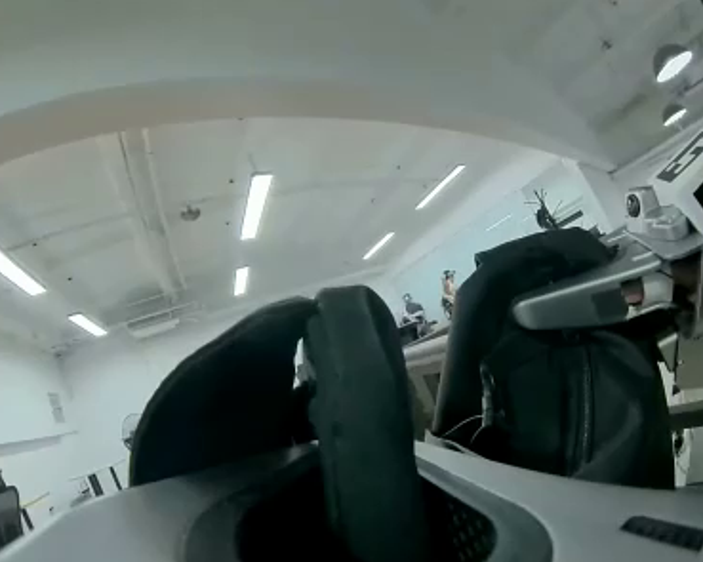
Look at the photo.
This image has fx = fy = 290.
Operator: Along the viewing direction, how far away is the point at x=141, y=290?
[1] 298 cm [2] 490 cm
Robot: 2
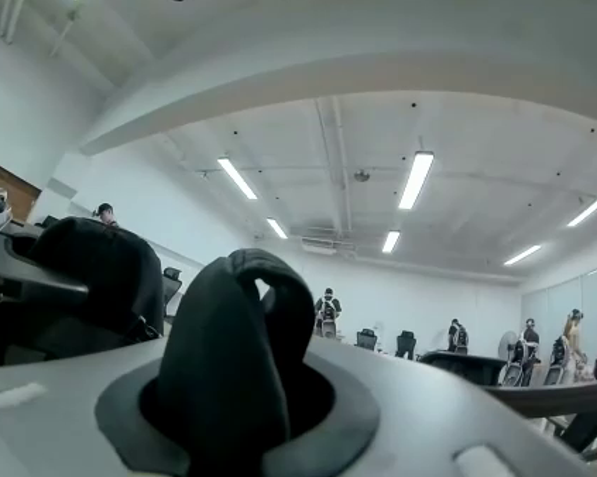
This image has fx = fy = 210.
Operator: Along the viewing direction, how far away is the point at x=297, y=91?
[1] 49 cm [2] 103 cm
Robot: 2
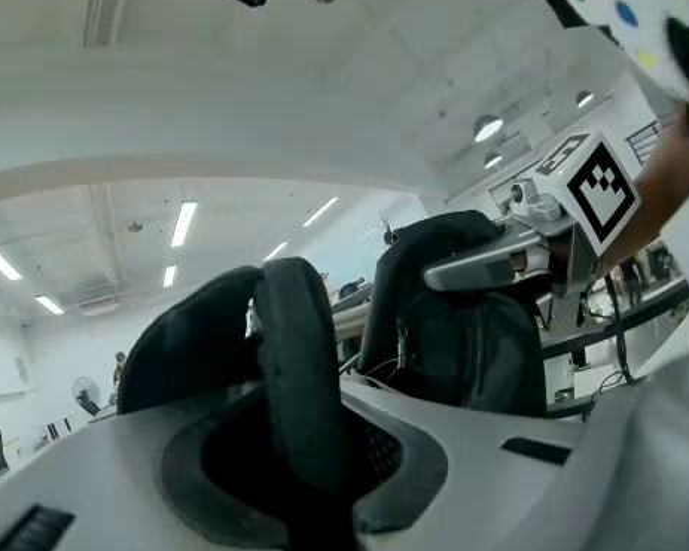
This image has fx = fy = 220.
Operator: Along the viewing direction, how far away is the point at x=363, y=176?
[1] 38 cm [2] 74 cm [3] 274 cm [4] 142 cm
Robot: 3
